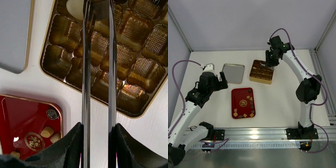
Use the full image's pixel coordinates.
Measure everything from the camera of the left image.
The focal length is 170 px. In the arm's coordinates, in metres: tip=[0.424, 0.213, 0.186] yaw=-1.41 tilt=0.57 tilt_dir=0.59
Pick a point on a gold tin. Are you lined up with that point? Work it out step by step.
Gold tin: at (156, 41)
Going straight down, the gripper lands at: (122, 87)
Gap right in the image: about 0.045 m
Gap up in the image: about 0.068 m
Image right, in the arm's axes = (cos(yaw), sin(yaw)) = (cos(-1.41), sin(-1.41)) = (0.160, -0.987)
Image up, in the arm's axes = (-sin(yaw), cos(yaw)) = (0.987, 0.160)
Move = gap right * image right + gap up * image up = 0.045 * (0.160, -0.987) + 0.068 * (0.987, 0.160) = (0.074, -0.034) m
Target = tip + move = (0.424, 0.213) + (0.074, -0.034) = (0.498, 0.179) m
Distance to move = sqrt(0.074^2 + (-0.034)^2) = 0.081 m
Lined up (within 0.02 m)? 0.081 >= 0.02, so no
